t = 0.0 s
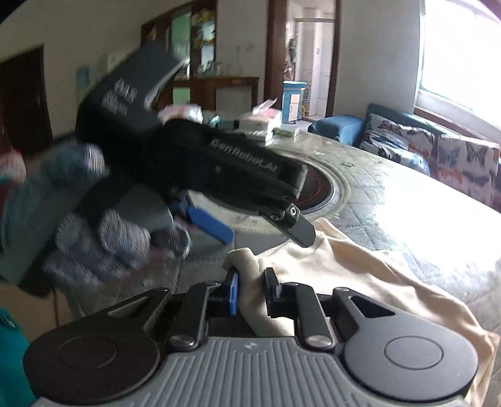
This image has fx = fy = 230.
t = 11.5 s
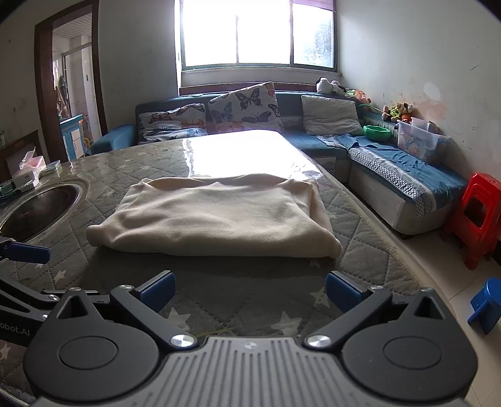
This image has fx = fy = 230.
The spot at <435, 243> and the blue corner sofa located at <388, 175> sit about 57.4 cm from each other.
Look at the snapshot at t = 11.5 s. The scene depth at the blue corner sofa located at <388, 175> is 126.3 cm.
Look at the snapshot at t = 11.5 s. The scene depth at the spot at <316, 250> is 23.2 cm.
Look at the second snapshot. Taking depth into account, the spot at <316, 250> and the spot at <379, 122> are 221.8 cm apart.
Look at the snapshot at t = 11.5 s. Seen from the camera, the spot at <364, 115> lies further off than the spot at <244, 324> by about 185.8 cm.
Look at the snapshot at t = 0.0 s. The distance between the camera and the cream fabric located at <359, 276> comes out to 19.1 cm.
